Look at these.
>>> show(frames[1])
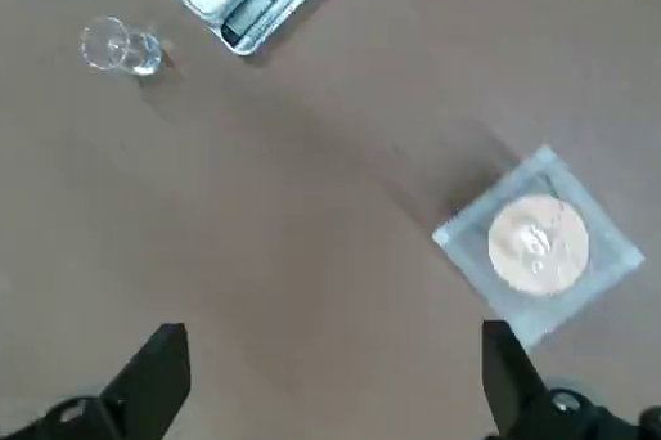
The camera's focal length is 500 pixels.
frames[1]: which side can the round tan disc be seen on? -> Right
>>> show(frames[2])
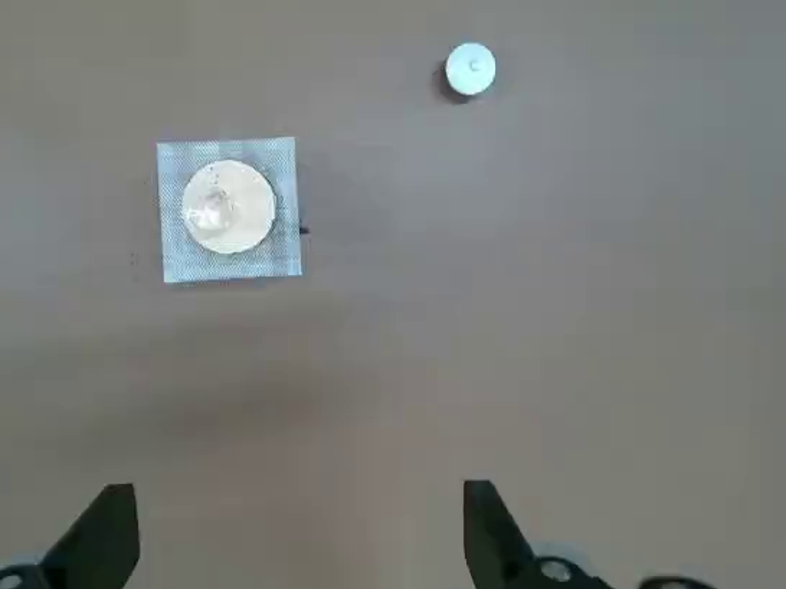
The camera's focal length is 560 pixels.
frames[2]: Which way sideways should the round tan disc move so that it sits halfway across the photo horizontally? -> Right
